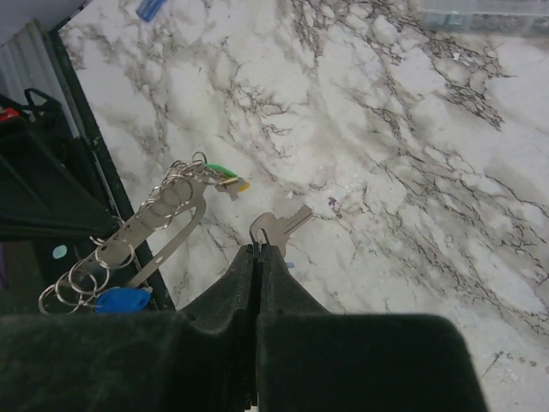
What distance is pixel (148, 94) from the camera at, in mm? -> 459 mm
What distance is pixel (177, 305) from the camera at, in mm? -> 373 mm
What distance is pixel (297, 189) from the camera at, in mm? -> 361 mm
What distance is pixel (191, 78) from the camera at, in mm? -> 443 mm
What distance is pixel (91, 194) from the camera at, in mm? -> 447 mm
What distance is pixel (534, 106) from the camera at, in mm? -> 309 mm
